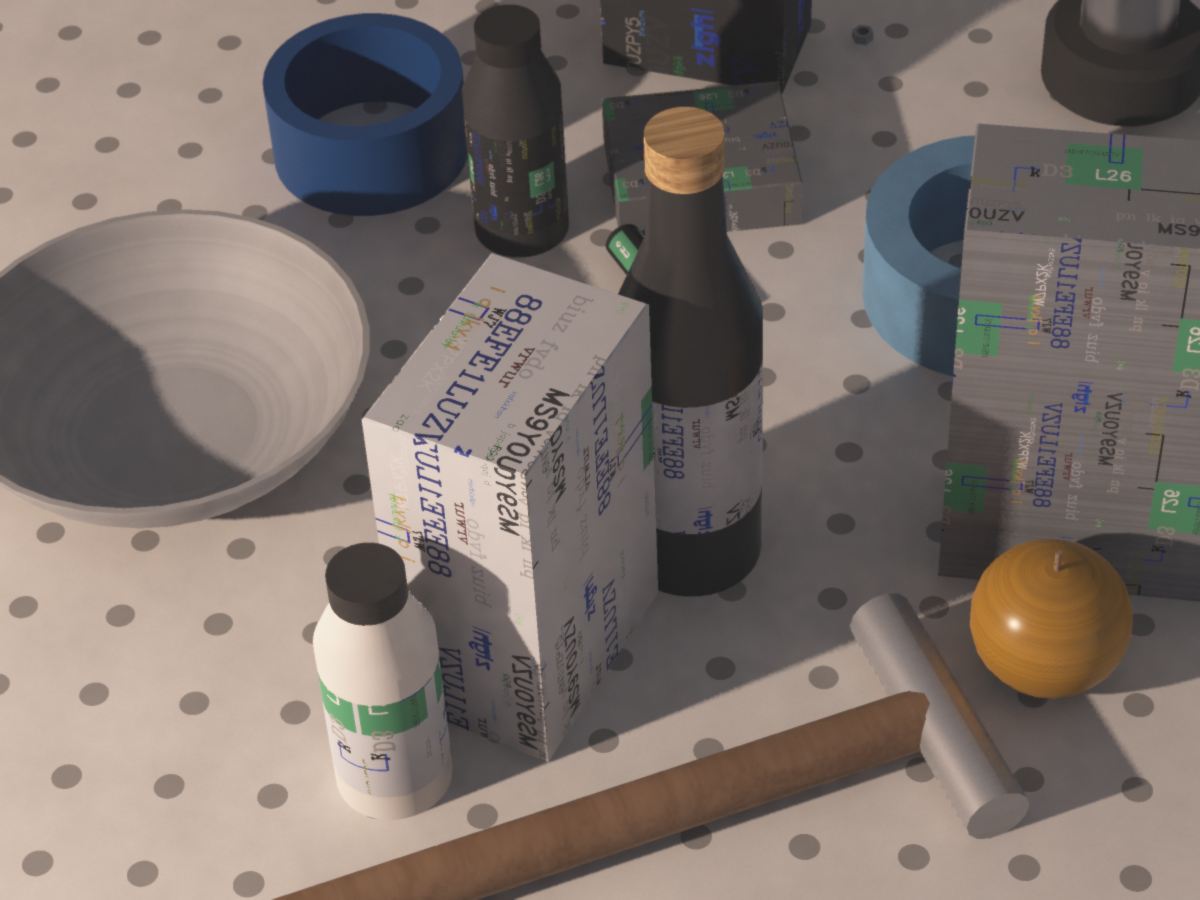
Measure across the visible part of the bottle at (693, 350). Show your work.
Actual span ≈ 4.6 cm
Edge pixels: (651, 356), (762, 341)
Span in pixels = sqrt((762 - 651)^2 + (356 - 341)^2) = 112 px
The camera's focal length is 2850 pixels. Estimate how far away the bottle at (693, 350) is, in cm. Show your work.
Depth = focal length * actual span / span in pixels = 2850 * 4.6 / 112 = 117.1 cm
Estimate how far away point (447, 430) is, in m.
1.044
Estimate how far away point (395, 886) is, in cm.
108.3
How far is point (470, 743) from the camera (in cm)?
115.9
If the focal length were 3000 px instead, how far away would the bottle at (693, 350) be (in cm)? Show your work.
Depth = focal length * actual span / span in pixels = 3000 * 4.6 / 112 = 123.2 cm
